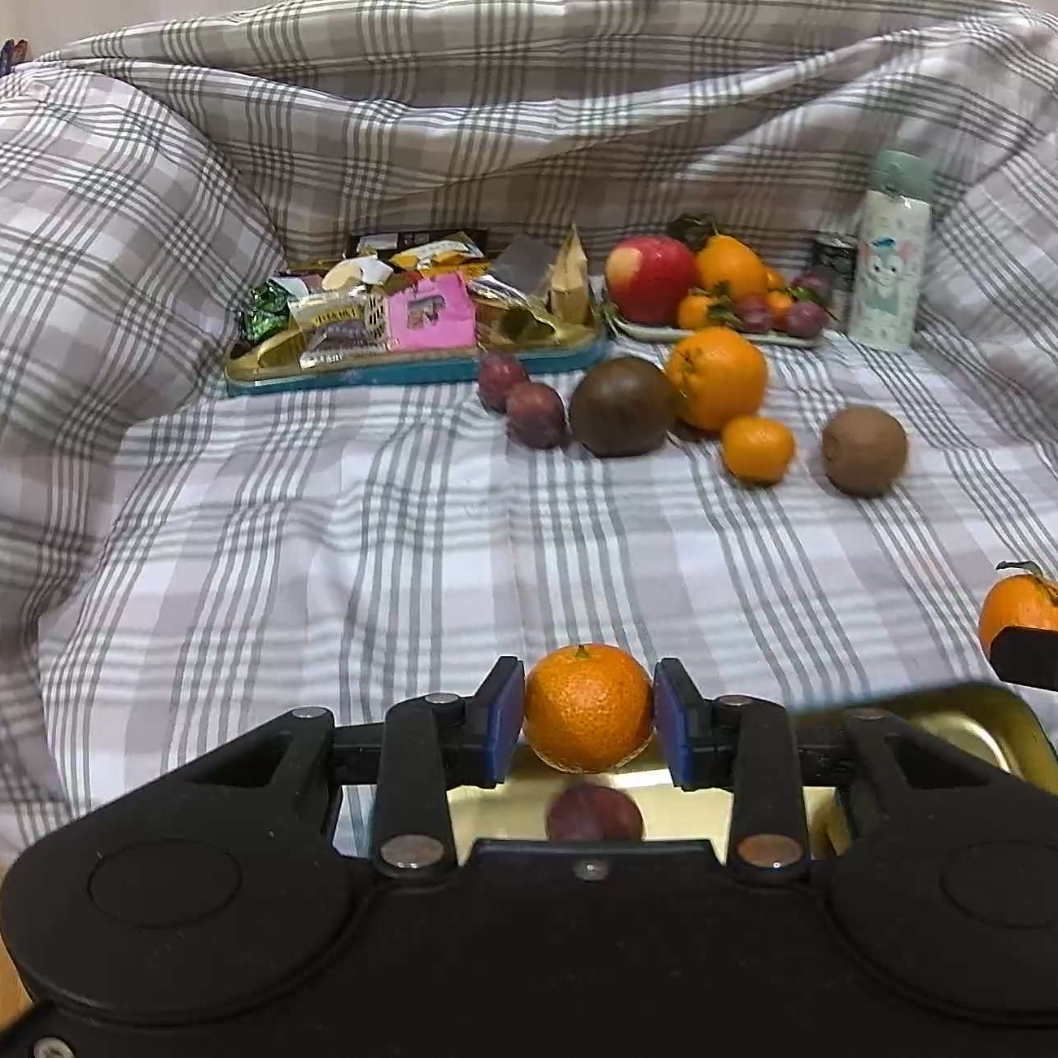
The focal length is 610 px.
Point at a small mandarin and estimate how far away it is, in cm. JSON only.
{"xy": [588, 706], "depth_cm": 14.4}
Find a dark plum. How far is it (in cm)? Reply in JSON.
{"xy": [594, 815], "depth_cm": 21.0}
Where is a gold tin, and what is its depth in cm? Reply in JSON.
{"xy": [989, 733], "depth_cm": 25.6}
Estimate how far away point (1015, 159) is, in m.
0.402
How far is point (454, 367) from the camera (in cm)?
42.0
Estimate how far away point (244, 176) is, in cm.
44.5
